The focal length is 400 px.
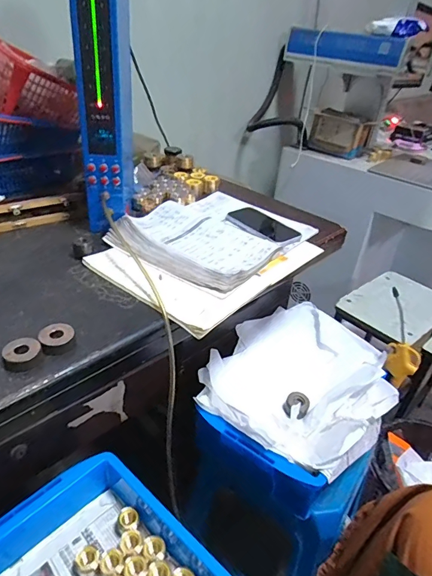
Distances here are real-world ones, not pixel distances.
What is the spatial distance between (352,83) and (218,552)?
4.600ft

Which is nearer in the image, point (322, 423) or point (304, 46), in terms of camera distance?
point (322, 423)

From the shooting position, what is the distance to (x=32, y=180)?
866 millimetres

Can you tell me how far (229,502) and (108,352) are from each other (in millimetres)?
547

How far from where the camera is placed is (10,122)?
29.25 inches

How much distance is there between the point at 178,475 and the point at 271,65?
130.4 cm

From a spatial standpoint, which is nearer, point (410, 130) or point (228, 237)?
point (228, 237)

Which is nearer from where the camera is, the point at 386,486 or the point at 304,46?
the point at 386,486

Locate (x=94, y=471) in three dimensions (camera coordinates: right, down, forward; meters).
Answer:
(-0.179, 0.269, 0.587)

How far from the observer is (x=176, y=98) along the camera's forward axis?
1199mm

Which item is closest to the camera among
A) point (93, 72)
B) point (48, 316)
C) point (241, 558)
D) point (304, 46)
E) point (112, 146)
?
point (48, 316)

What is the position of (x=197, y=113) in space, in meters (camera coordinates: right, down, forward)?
(-0.058, -0.537, 1.255)

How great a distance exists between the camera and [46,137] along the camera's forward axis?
791 mm

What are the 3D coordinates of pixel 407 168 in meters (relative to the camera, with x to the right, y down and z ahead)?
(0.617, -0.386, 1.315)

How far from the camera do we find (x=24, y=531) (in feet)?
1.699

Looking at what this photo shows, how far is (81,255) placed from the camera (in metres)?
0.646

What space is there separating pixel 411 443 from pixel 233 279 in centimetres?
81.3

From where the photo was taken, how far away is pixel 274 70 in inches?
55.36

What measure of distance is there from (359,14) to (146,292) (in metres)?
1.199

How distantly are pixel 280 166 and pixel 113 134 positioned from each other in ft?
3.078

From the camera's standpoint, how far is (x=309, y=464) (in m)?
0.603

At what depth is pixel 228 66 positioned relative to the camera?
50.68 inches

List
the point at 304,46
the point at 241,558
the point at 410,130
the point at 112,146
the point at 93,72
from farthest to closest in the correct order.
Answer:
1. the point at 410,130
2. the point at 304,46
3. the point at 241,558
4. the point at 112,146
5. the point at 93,72
